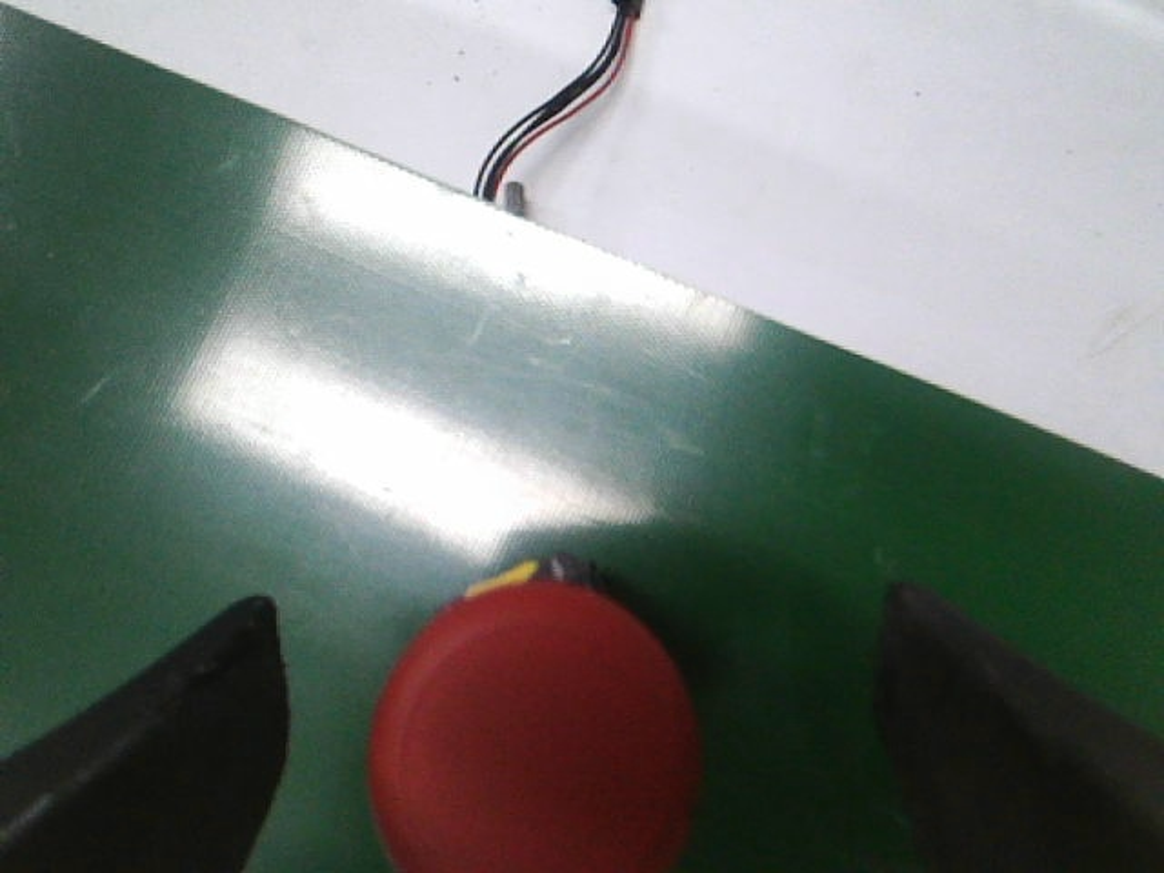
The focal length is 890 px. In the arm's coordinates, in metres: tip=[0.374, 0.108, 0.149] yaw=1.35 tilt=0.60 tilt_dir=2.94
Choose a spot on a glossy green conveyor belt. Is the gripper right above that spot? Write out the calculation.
Glossy green conveyor belt: pixel (304, 377)
Where the gripper would land: (599, 661)
Error right in the picture ≈ -0.060 m
Error up in the picture ≈ 0.056 m
Picture right, in the arm's axes = (cos(yaw), sin(yaw)) = (cos(1.35), sin(1.35)) = (0.219, 0.976)
Picture up, in the arm's axes = (-sin(yaw), cos(yaw)) = (-0.976, 0.219)
Move = error right × picture right + error up × picture up = -0.060 × (0.219, 0.976) + 0.056 × (-0.976, 0.219) = (-0.068, -0.046) m
New position = tip + move = (0.374, 0.108) + (-0.068, -0.046) = (0.306, 0.062) m
Distance to move = √((-0.068)² + (-0.046)²) = 0.082 m
Lined up (within 0.02 m)? 0.082 ≥ 0.02, so no
